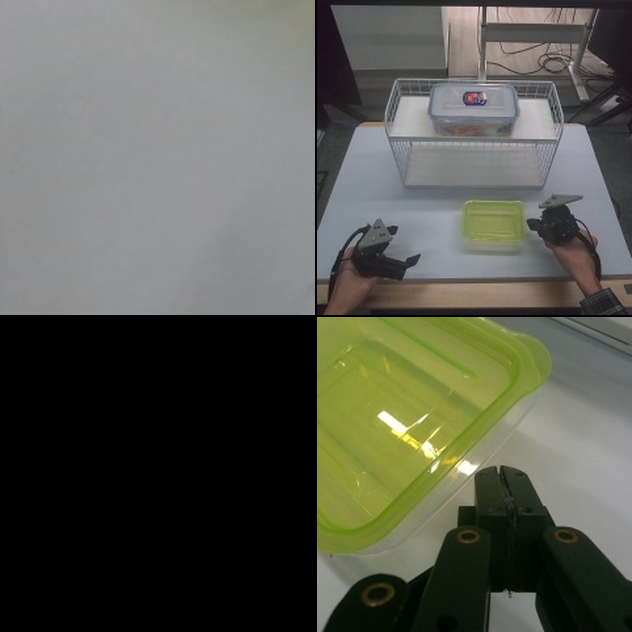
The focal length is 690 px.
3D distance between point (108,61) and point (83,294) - 7 centimetres
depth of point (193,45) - 20 centimetres
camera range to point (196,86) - 19 centimetres
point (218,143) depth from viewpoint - 18 centimetres
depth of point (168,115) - 18 centimetres
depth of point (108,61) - 19 centimetres
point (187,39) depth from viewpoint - 20 centimetres
